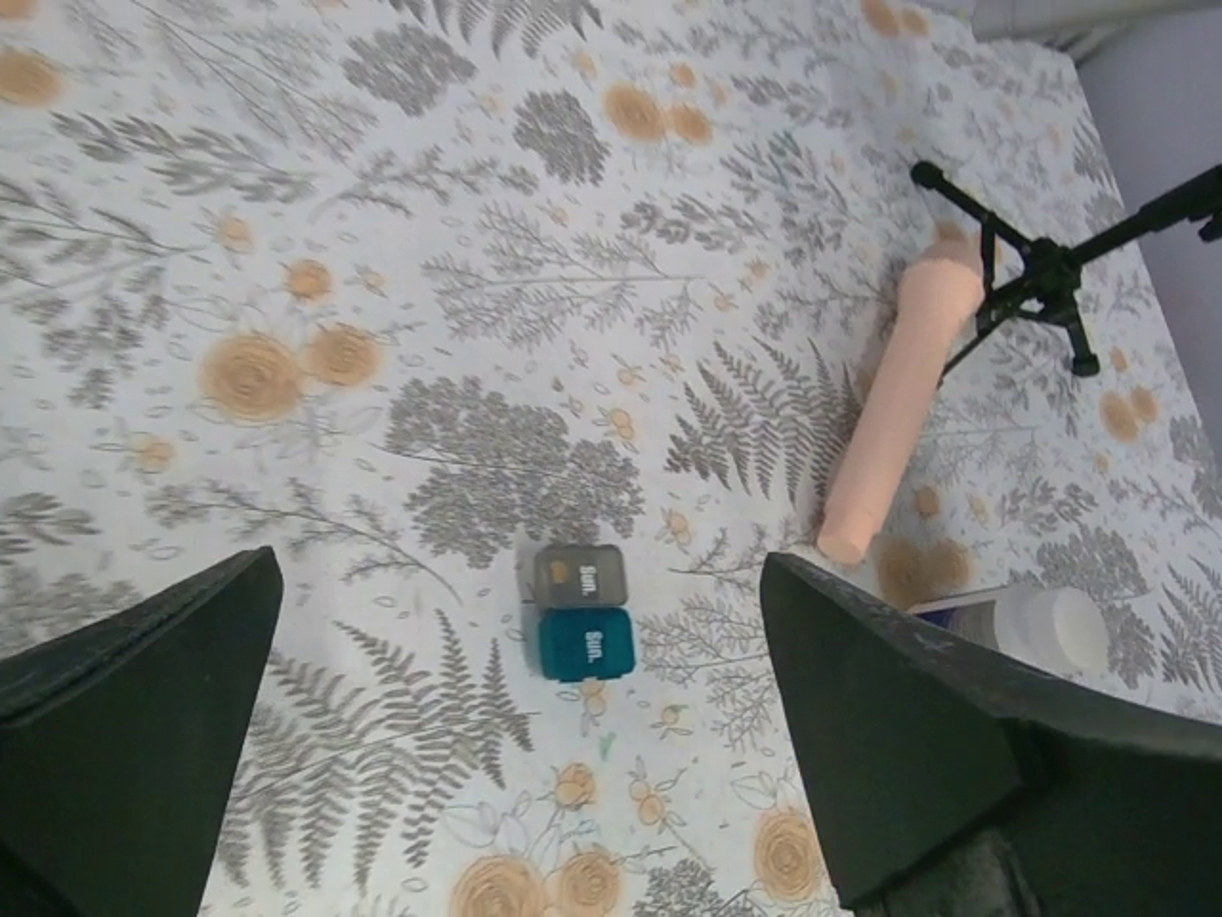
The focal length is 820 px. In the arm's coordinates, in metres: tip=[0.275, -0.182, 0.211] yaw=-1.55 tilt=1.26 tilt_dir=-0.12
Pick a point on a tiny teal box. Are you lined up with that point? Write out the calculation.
Tiny teal box: at (589, 648)
Spot straight below the gripper: (314, 678)
Offset right in the image ≈ 0.107 m
Offset up in the image ≈ 0.015 m
Image right, in the arm's axes = (cos(yaw), sin(yaw)) = (cos(-1.55), sin(-1.55)) = (0.021, -1.000)
Image up, in the arm's axes = (-sin(yaw), cos(yaw)) = (1.000, 0.021)
Move = offset right × image right + offset up × image up = 0.107 × (0.021, -1.000) + 0.015 × (1.000, 0.021) = (0.017, -0.107) m
Goal = tip + move = (0.275, -0.182) + (0.017, -0.107) = (0.292, -0.289) m
Length of the move = √(0.017² + (-0.107)²) = 0.108 m
Lined up (within 0.02 m)? 0.108 ≥ 0.02, so no
